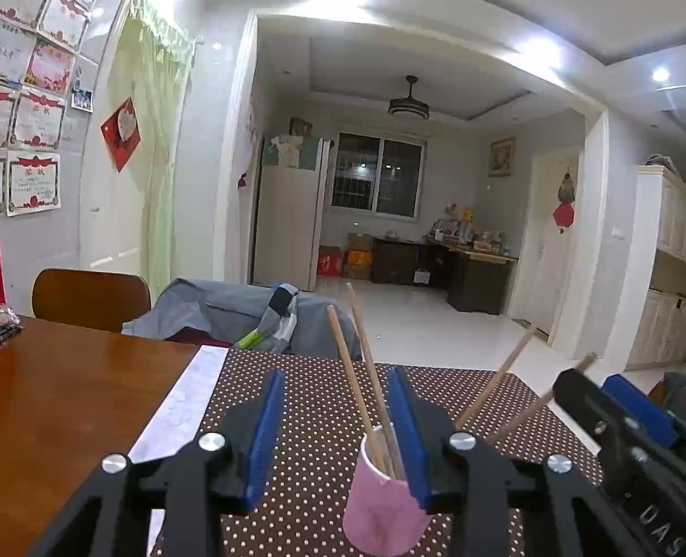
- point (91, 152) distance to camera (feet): 3.3
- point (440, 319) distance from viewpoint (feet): 10.3
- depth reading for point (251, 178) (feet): 9.3
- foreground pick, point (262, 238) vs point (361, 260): point (262, 238)
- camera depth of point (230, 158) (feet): 6.4
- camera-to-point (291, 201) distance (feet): 11.1
